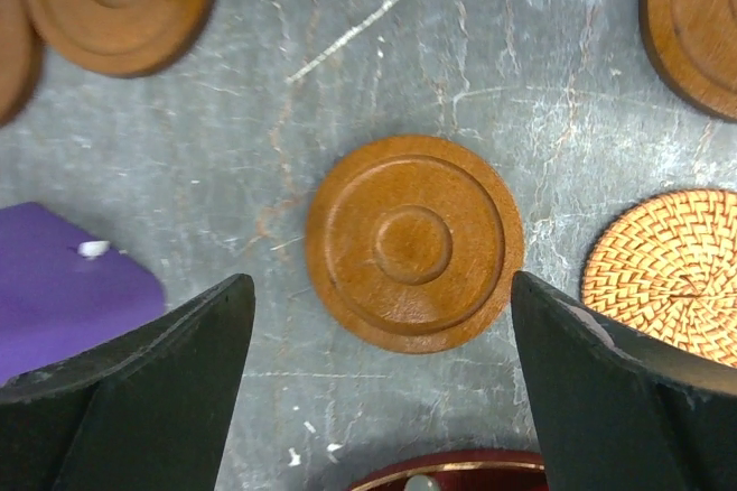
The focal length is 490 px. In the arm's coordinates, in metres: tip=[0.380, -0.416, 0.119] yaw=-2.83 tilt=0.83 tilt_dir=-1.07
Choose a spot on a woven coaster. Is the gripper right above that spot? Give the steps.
Woven coaster: pixel (700, 271)
Spot straight below the gripper: (420, 246)
Offset right in the picture: about 0.130 m
Offset up in the picture: about -0.010 m
Picture right, in the arm's axes = (cos(yaw), sin(yaw)) = (cos(-2.83), sin(-2.83)) = (-0.952, -0.307)
Picture up, in the arm's axes = (-sin(yaw), cos(yaw)) = (0.307, -0.952)
Move = offset right * picture right + offset up * picture up = 0.130 * (-0.952, -0.307) + (-0.010) * (0.307, -0.952) = (-0.127, -0.030) m
Goal = tip + move = (0.380, -0.416) + (-0.127, -0.030) = (0.253, -0.446) m
Length of the move = sqrt((-0.127)^2 + (-0.030)^2) = 0.130 m
Lined up (within 0.02 m)? 0.130 >= 0.02, so no
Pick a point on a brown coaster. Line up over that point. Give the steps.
Brown coaster: pixel (412, 222)
Spot straight below the gripper: (420, 246)
Offset right in the picture: about -0.005 m
Offset up in the picture: about 0.012 m
Picture right, in the arm's axes = (cos(yaw), sin(yaw)) = (cos(-2.83), sin(-2.83)) = (-0.952, -0.307)
Picture up, in the arm's axes = (-sin(yaw), cos(yaw)) = (0.307, -0.952)
Move = offset right * picture right + offset up * picture up = -0.005 * (-0.952, -0.307) + 0.012 * (0.307, -0.952) = (0.008, -0.010) m
Goal = tip + move = (0.380, -0.416) + (0.008, -0.010) = (0.388, -0.426) m
Length of the move = sqrt(0.008^2 + (-0.010)^2) = 0.013 m
Lined up before the move (within 0.02 m)? 0.013 < 0.02, so yes
